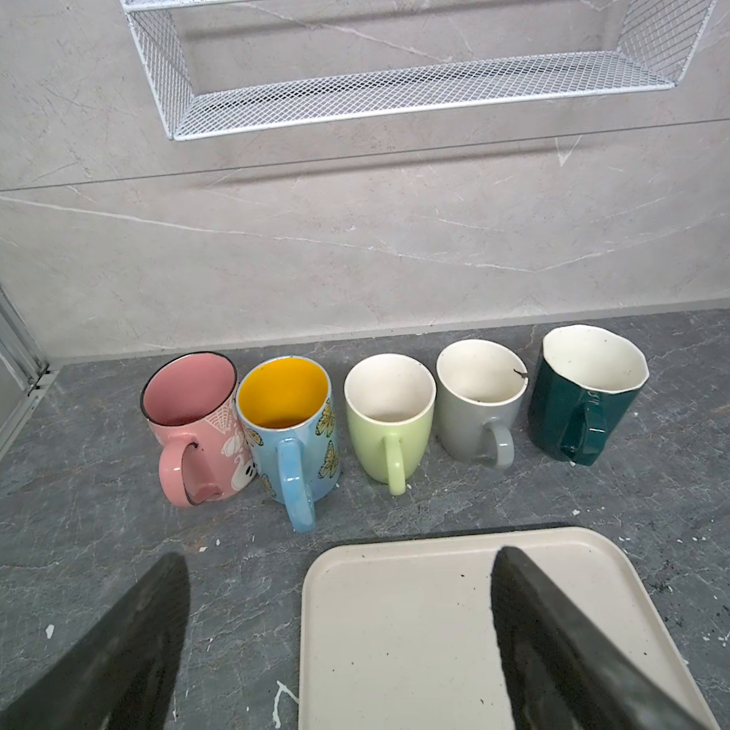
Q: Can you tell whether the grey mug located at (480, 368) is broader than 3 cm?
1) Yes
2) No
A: 1)
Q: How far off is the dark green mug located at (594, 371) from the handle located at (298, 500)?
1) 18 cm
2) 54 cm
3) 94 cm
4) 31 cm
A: 4)
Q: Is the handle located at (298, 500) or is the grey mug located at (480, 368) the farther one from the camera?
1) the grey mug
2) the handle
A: 1)
